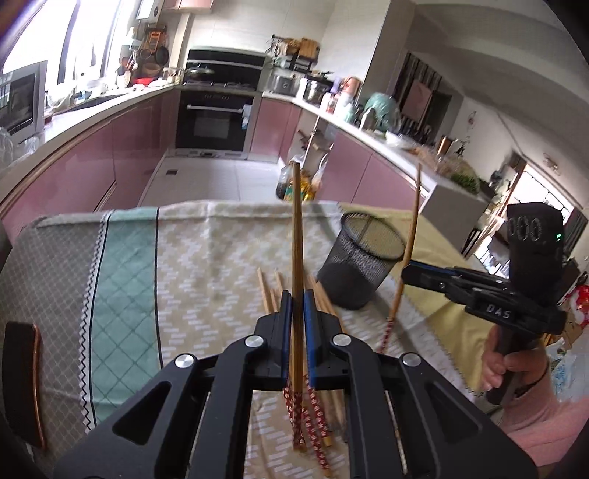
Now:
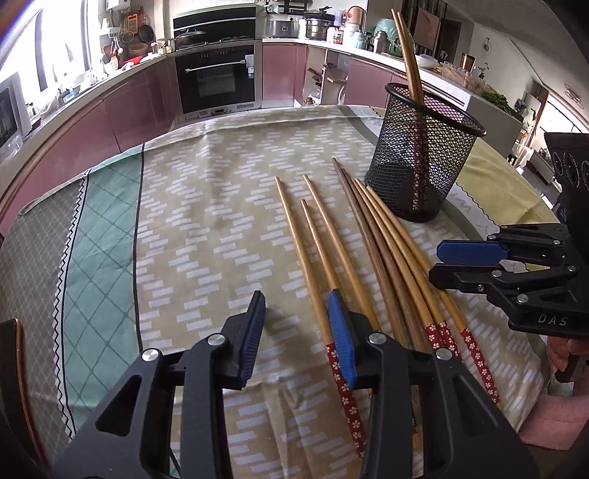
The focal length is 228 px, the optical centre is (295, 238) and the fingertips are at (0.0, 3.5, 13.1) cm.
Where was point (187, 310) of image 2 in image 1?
[195, 349]
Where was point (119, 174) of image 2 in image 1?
[136, 231]
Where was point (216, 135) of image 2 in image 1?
[215, 220]
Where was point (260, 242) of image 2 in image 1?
[242, 314]
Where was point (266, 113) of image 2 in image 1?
[255, 205]
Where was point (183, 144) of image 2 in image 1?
[189, 222]
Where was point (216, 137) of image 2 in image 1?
[215, 222]
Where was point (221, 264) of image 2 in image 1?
[217, 324]
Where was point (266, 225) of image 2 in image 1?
[247, 303]
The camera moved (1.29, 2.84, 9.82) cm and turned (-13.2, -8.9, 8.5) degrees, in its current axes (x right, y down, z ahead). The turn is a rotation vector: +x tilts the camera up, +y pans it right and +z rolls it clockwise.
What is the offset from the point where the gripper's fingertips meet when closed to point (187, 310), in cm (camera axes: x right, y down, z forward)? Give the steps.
In image 1: (195, 349)
Lens distortion: too large to triangulate
Estimated depth ~ 12.0 cm
Right of the camera ~ -6.5 cm
Down from the camera ~ 4.3 cm
Offset = (right, down, depth) - fingertips = (-6.5, 4.3, 12.0) - (0.0, 3.5, 13.1) = (-6.5, 0.8, -1.1) cm
Would closing now pinch that exact spot? no
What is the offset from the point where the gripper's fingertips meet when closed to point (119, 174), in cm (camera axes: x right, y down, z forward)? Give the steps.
In image 1: (136, 231)
Lens distortion: too large to triangulate
Estimated depth ~ 18.9 cm
Right of the camera ~ -19.7 cm
Down from the camera ~ -7.2 cm
Offset = (right, down, depth) - fingertips = (-19.7, -7.2, 18.9) - (0.0, 3.5, 13.1) = (-19.7, -10.7, 5.8) cm
Would closing now pinch that exact spot? no
